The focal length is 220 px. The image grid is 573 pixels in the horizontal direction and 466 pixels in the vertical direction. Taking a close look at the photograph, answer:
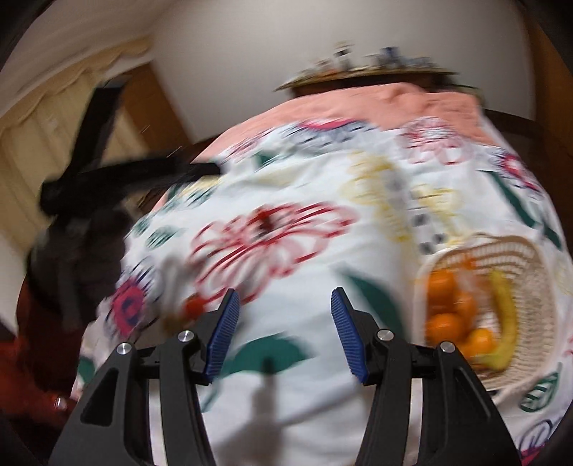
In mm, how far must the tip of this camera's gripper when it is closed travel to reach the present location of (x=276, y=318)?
45

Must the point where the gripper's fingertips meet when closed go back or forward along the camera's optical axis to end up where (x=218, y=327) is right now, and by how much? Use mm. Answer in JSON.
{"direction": "back", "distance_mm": 44}

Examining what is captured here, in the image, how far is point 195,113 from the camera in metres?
3.25

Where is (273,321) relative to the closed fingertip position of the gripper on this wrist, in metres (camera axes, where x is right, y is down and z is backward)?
(-0.010, 0.030, -0.033)

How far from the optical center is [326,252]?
200 mm

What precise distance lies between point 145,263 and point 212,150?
1151 mm

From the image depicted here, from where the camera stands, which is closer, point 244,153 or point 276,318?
point 276,318

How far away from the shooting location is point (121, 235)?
0.15 metres

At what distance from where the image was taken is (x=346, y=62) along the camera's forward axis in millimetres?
1941

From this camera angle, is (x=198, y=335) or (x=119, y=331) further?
(x=119, y=331)

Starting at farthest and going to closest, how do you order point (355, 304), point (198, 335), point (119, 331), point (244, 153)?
point (244, 153) → point (119, 331) → point (355, 304) → point (198, 335)

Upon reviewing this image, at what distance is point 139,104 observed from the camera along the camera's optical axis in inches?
98.90

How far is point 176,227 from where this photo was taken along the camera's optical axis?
12.50 inches

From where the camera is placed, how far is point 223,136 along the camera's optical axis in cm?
143.7

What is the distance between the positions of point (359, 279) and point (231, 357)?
0.12 meters

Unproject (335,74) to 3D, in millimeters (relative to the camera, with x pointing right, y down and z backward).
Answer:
(576, -1821, -1950)

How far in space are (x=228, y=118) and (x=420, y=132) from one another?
11.300ft

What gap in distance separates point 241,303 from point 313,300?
70 mm

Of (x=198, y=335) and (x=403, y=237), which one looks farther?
(x=403, y=237)

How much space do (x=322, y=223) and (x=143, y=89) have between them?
4.07 m

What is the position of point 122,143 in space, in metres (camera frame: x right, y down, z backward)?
(-2.392, -1.370, -2.389)

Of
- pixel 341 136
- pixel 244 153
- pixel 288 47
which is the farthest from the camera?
pixel 288 47

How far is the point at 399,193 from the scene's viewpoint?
0.29 m

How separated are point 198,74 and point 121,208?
374.8 centimetres

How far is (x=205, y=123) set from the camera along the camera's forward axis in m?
3.35

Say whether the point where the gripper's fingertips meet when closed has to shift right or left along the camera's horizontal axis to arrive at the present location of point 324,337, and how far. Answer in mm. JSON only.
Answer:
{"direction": "right", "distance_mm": 26}

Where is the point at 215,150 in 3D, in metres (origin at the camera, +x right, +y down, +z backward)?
(-0.409, -0.506, -1.197)
